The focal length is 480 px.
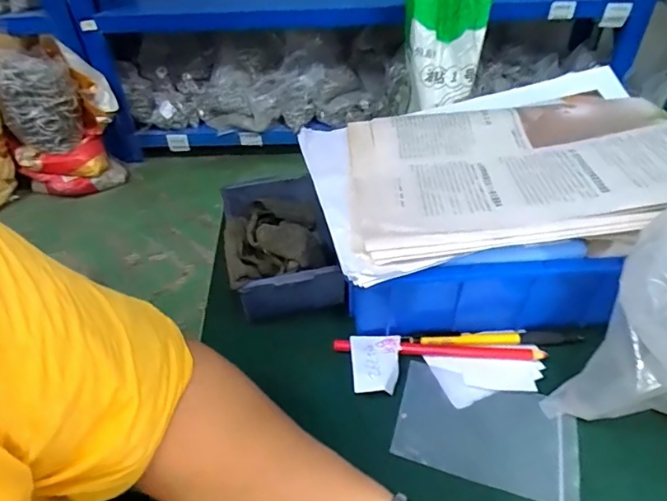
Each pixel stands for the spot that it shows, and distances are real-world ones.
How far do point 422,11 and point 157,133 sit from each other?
1400mm

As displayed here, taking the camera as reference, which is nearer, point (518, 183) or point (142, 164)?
point (518, 183)

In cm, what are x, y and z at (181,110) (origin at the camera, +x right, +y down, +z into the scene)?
(-72.9, -67.0, 231.6)

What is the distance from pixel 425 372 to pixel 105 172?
2099 millimetres

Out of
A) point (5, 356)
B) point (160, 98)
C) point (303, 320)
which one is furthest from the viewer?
point (160, 98)

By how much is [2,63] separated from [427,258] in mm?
2506

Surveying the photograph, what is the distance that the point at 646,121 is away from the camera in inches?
16.25

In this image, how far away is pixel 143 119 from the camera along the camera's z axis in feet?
7.88

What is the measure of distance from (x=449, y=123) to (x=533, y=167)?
0.10 m

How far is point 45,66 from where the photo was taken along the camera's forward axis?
218.7 cm

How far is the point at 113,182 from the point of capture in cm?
215.7

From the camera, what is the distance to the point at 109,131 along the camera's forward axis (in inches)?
86.30

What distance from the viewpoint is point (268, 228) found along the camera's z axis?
1.373 ft

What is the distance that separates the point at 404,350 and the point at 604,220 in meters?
0.18

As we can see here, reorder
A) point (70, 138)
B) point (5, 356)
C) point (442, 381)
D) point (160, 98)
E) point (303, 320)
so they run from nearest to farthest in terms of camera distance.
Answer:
point (5, 356) → point (442, 381) → point (303, 320) → point (70, 138) → point (160, 98)

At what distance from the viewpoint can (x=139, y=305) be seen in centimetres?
30.1

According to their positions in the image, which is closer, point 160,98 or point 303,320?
point 303,320

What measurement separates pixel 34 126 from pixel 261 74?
100.2 cm

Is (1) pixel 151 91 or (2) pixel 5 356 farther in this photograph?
(1) pixel 151 91

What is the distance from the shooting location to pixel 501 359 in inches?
15.37

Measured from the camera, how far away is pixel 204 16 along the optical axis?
2.15 meters

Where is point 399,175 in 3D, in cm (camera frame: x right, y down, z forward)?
(5.7, -6.5, 41.8)

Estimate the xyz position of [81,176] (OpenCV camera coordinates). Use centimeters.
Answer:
(-109.6, -32.1, 210.2)
